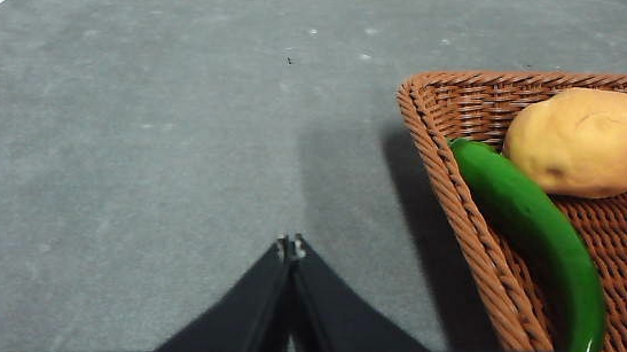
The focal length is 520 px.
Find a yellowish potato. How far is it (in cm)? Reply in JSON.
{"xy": [581, 141], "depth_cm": 28.2}
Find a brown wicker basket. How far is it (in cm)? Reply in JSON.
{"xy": [473, 104], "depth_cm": 35.0}
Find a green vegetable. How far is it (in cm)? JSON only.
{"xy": [517, 205], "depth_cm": 27.0}
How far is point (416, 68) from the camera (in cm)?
49.6
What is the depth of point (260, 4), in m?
0.64
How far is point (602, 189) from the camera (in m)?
0.29
